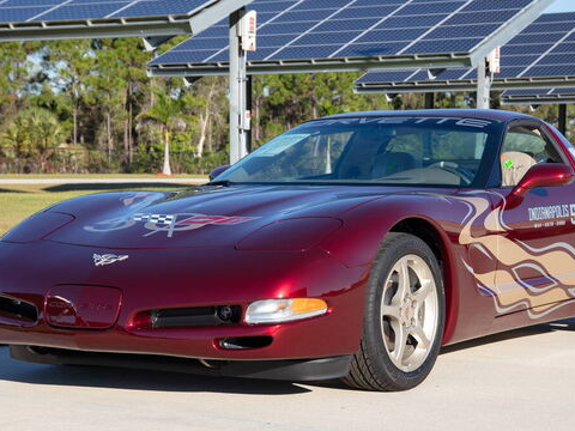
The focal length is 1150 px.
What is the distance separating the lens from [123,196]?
570 centimetres

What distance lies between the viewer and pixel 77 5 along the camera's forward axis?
2225 centimetres

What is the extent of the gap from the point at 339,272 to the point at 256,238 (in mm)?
377

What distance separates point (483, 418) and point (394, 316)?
710mm

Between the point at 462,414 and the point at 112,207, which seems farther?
the point at 112,207

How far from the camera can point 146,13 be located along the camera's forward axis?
20626 mm

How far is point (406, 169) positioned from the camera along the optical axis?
602 centimetres

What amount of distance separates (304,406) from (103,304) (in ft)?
2.97

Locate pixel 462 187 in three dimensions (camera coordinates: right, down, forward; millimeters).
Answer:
(891, -143, 5825)

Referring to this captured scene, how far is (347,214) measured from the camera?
485cm

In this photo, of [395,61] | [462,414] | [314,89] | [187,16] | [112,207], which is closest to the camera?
[462,414]

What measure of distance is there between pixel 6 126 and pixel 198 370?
58931mm

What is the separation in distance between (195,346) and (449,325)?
1.37 m

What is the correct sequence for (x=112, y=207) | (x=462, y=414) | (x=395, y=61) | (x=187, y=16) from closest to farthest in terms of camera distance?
(x=462, y=414), (x=112, y=207), (x=187, y=16), (x=395, y=61)

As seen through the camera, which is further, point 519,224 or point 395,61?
point 395,61

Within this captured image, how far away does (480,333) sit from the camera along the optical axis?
5.54 meters

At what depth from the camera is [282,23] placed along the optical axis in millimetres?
28468

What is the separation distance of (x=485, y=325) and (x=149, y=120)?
6519 cm

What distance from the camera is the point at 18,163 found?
181 ft

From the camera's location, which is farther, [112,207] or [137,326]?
[112,207]

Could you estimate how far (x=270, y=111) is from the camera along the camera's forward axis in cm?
7738

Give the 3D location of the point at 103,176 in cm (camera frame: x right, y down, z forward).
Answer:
(-841, -178, 5294)

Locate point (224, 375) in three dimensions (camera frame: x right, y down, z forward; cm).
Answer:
(-25, 65, 465)
